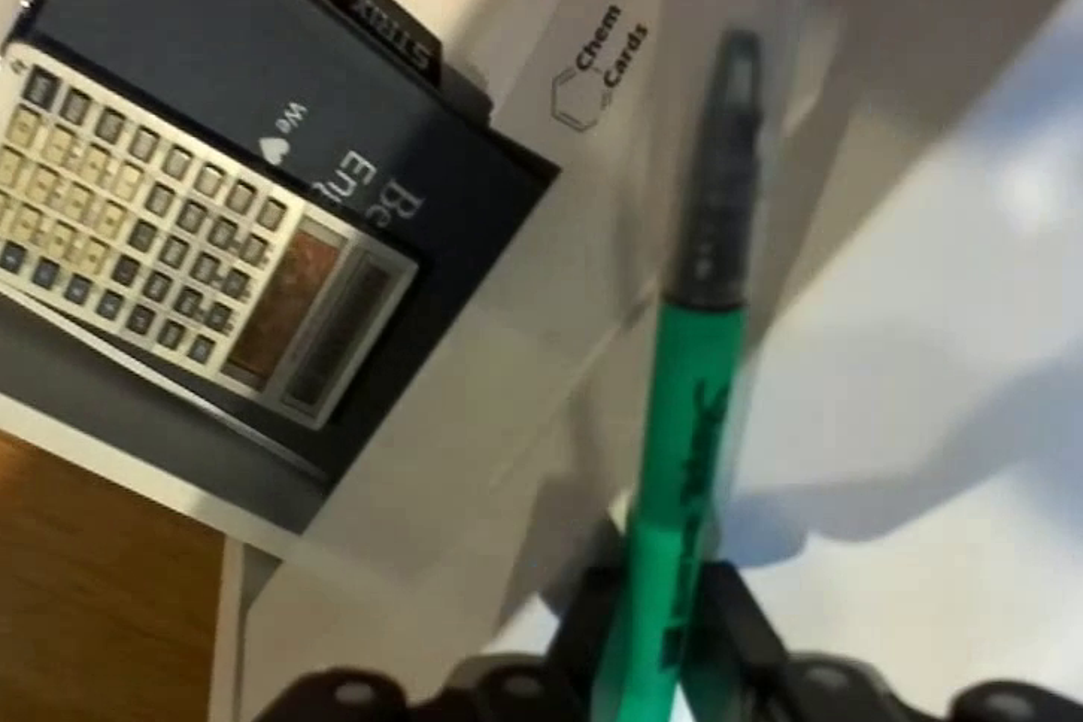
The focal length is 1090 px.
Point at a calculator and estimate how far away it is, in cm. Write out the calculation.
Location: (106, 214)
Edges: (112, 342), (216, 149)
Size in pixels = √((216 − 112)² + (342 − 149)²) = 219 px
Actual size ≈ 7.2 cm
Depth = focal length × actual size / size in pixels = 1090 × 7.2 / 219 = 35.8 cm
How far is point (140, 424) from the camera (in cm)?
38.3
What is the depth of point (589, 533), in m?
0.17
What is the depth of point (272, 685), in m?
0.30
